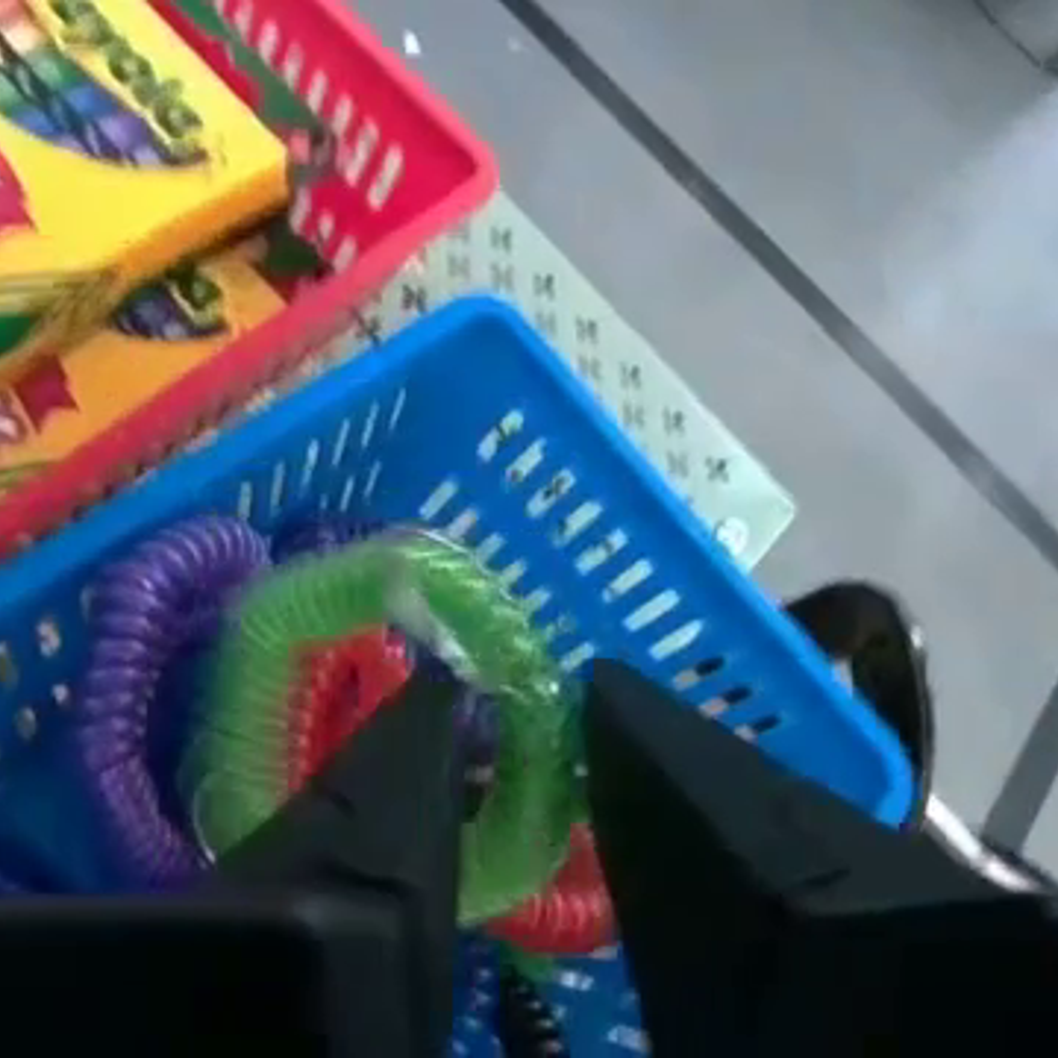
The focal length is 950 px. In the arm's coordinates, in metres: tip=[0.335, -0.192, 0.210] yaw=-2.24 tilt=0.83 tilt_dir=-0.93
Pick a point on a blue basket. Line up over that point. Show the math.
Blue basket: pixel (668, 559)
Going straight down, the gripper lands at: (542, 687)
Offset right in the picture: about 0.037 m
Offset up in the picture: about 0.033 m
Picture right, in the arm's axes = (cos(yaw), sin(yaw)) = (cos(-2.24), sin(-2.24)) = (-0.620, -0.784)
Picture up, in the arm's axes = (-sin(yaw), cos(yaw)) = (0.784, -0.620)
Move = offset right * picture right + offset up * picture up = 0.037 * (-0.620, -0.784) + 0.033 * (0.784, -0.620) = (0.003, -0.049) m
Target = tip + move = (0.335, -0.192) + (0.003, -0.049) = (0.338, -0.241) m
Length of the move = sqrt(0.003^2 + (-0.049)^2) = 0.049 m
Already lined up (within 0.02 m)? 0.049 >= 0.02, so no
